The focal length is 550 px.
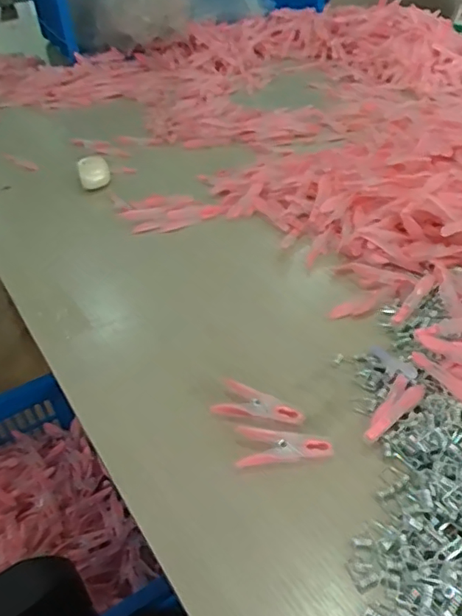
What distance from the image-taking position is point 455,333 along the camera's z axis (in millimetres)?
489

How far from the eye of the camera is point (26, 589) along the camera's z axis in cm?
49.8

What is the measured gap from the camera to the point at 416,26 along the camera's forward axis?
1066mm

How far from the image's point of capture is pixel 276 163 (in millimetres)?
755

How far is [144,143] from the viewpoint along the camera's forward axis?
2.898 ft

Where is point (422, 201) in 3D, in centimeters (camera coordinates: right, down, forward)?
(21.2, -11.8, 60.2)

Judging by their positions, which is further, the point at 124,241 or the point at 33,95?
the point at 33,95

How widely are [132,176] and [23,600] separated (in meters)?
0.55

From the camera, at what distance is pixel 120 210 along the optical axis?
0.71m

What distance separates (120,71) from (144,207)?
0.47 meters

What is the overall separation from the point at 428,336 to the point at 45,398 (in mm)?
694

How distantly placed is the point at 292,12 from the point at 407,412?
1074 millimetres

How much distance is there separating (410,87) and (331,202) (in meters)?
0.47

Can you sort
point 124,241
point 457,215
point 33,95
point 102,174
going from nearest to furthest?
1. point 457,215
2. point 124,241
3. point 102,174
4. point 33,95

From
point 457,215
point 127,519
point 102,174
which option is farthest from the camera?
point 127,519

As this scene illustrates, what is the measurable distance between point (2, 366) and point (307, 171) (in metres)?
1.09

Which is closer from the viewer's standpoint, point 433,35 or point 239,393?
point 239,393

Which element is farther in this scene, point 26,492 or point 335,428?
point 26,492

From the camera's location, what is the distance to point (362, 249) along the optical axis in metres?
0.61

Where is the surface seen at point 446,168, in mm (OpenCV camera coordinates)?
(250, -161, 631)

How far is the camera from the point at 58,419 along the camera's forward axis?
99.6 centimetres

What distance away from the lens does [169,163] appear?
0.85m

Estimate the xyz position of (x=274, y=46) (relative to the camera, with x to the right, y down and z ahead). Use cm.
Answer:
(9.4, -56.2, 117.6)
